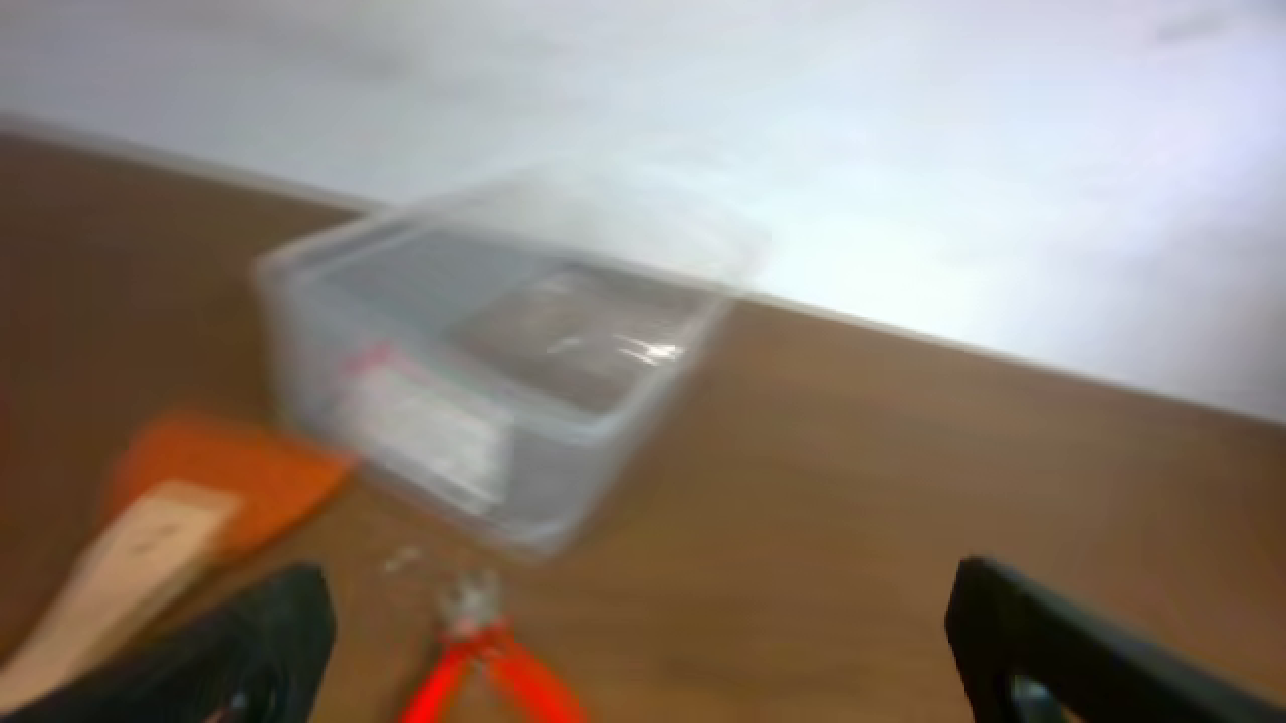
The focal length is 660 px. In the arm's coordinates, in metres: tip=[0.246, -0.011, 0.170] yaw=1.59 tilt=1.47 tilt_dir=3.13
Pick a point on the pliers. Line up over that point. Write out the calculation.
Pliers: pixel (479, 645)
Spot straight below the gripper: below the picture
Offset right in the picture ~ -0.020 m
Offset up in the picture ~ 0.105 m
Picture right, in the arm's axes = (cos(yaw), sin(yaw)) = (cos(1.59), sin(1.59)) = (-0.019, 1.000)
Picture up, in the arm's axes = (-sin(yaw), cos(yaw)) = (-1.000, -0.019)
Move = offset right * picture right + offset up * picture up = -0.020 * (-0.019, 1.000) + 0.105 * (-1.000, -0.019) = (-0.105, -0.022) m
Goal = tip + move = (0.246, -0.011) + (-0.105, -0.022) = (0.141, -0.033) m
Length of the move = sqrt((-0.105)**2 + (-0.022)**2) = 0.107 m
Lined up before moving (within 0.02 m)? 0.107 >= 0.02, so no
